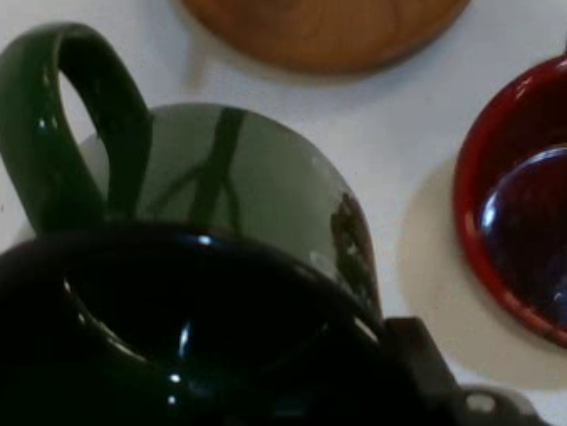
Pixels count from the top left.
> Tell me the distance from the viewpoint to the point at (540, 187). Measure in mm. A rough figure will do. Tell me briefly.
Maybe 407 mm.
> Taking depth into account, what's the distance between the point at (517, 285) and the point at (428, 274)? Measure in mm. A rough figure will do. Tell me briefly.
Around 34 mm, point to point.
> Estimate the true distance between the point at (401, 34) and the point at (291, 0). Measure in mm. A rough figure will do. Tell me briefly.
Just about 50 mm.
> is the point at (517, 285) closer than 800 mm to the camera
yep
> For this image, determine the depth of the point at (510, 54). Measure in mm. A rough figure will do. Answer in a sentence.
Its depth is about 429 mm.
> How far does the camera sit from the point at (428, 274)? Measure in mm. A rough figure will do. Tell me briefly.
About 413 mm.
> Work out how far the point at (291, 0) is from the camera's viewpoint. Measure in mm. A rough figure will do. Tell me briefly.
Depth: 435 mm.
